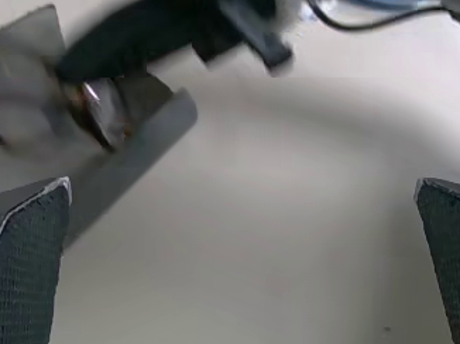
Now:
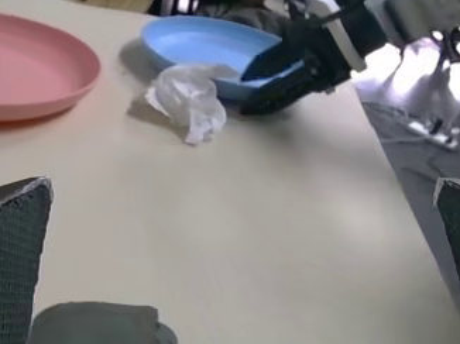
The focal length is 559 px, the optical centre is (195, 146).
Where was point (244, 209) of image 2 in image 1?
[332, 74]
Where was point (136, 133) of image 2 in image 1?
hidden
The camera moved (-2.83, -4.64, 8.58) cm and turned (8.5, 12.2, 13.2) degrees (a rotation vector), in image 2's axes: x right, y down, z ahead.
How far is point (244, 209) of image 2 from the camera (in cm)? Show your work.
Same point in image 1: (332, 74)
Lens distortion: small
Without the rotation = (332, 74) rotated by (-8.5, -12.2, -13.2) degrees = (201, 143)
Disparity in y = 143 - 209 = -66 px
Pixels from centre = 143 - 146 = -3 px
Depth = (focal length * move down - pixels from centre * move ahead) / disparity = (559 * (-4.64) - (-3) * 8.58) / (-66) = (-2593.76 - (-25.74)) / (-66) = -2568.02 / (-66) = 38.9 cm
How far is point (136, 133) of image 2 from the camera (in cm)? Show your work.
Same point in image 1: hidden, so can't triangulate
Depth ≈ 44.5 cm
